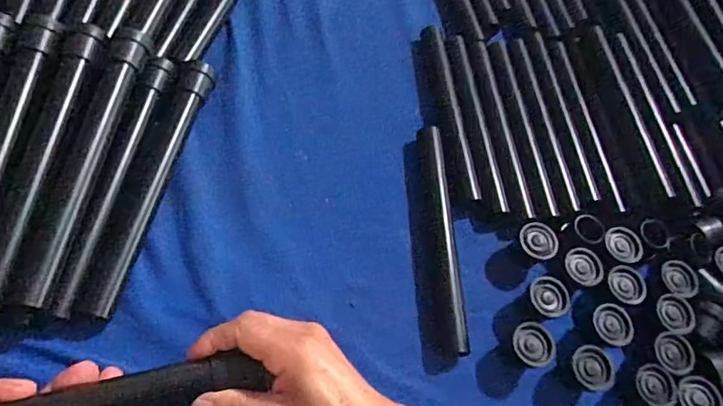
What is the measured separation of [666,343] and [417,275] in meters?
0.21

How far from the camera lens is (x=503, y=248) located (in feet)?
1.54

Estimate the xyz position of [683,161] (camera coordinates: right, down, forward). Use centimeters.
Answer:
(32.2, -4.2, 51.2)

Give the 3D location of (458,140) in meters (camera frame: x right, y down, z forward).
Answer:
(0.096, -0.062, 0.505)

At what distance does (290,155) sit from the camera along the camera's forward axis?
488 millimetres

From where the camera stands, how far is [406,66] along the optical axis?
55.5cm

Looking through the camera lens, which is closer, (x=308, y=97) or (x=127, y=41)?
(x=127, y=41)

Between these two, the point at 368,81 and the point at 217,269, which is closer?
the point at 217,269

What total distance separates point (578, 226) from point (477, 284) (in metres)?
0.11

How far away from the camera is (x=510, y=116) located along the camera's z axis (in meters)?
0.53

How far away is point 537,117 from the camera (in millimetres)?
536

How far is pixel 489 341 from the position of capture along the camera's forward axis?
1.422 feet

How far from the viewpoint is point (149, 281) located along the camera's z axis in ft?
1.34

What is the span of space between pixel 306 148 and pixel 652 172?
13.27 inches

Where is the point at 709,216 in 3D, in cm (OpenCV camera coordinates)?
(33.0, 1.3, 48.5)

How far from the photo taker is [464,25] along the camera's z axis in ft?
1.90

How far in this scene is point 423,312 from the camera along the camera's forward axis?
43.6 centimetres

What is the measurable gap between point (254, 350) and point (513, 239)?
25.6 cm

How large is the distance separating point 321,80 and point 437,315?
0.877 feet

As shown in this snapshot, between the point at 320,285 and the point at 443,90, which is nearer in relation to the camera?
the point at 320,285

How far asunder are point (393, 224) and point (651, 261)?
234mm

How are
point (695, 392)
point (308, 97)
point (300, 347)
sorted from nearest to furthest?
point (300, 347), point (695, 392), point (308, 97)

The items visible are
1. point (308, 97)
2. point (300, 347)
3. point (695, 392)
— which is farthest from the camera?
point (308, 97)
